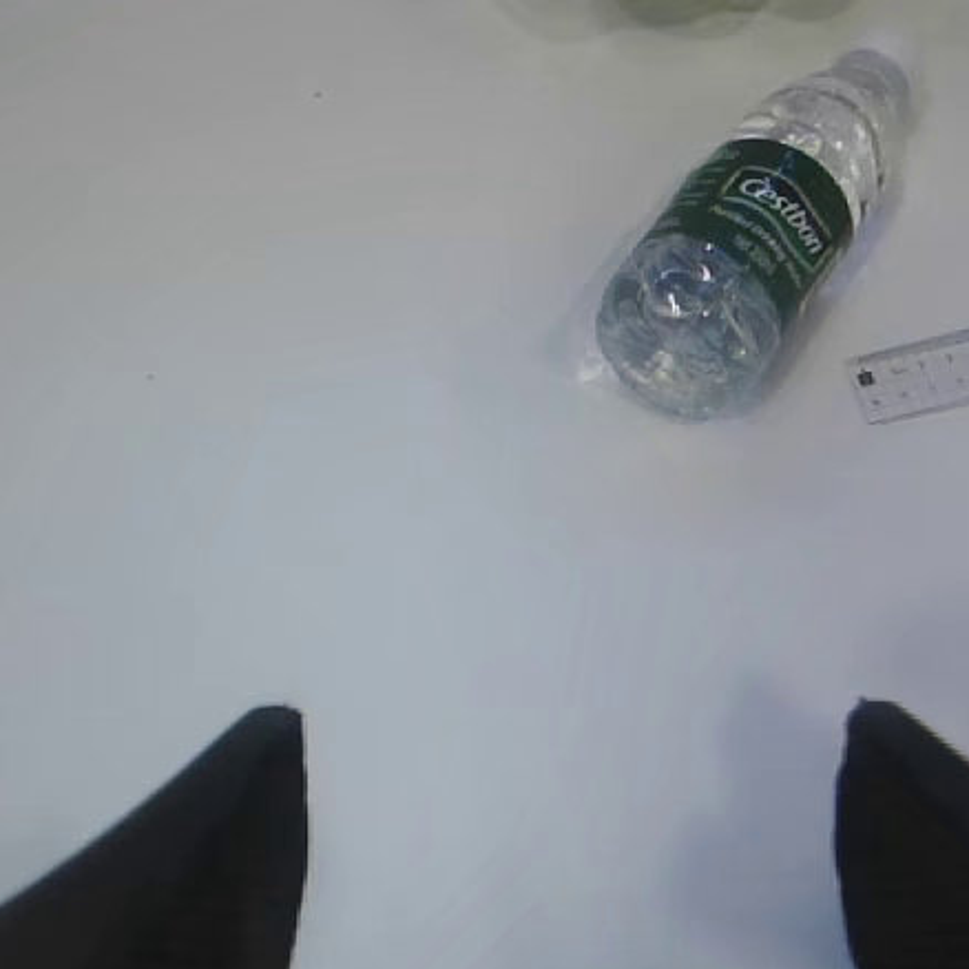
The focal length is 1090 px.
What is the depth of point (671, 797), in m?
0.325
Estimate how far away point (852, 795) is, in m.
0.113
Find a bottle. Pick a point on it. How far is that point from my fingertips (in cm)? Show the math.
Where the fingertips would meet: at (570, 782), depth ~ 12.0 cm
Bottle: at (748, 233), depth ~ 35.9 cm
Forward = object depth - fingertip depth = 35.9 - 12.0 = 23.9 cm
Right of the fingertips ~ 6.3 cm
Down from the fingertips ~ -11.8 cm
Distance = sqrt(forward**2 + right**2 + down**2) = sqrt(23.9**2 + 6.3**2 + (-11.8)**2) = 27.4 cm
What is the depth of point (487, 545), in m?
0.372
